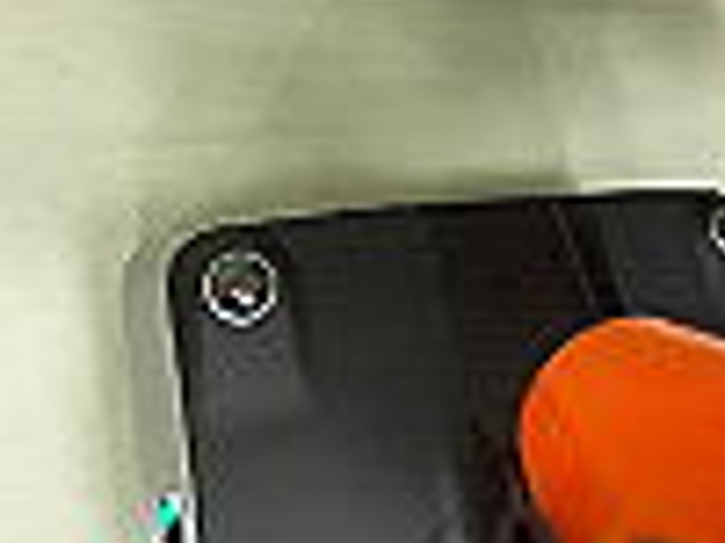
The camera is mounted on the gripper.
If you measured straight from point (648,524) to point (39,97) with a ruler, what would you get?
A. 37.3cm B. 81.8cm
B

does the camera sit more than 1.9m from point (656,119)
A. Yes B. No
B

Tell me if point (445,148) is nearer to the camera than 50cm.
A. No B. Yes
A

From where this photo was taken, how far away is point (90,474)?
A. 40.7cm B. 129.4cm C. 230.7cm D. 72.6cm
D

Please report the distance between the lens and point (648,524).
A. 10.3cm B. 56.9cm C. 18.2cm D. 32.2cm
A

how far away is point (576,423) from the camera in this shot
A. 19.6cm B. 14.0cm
B

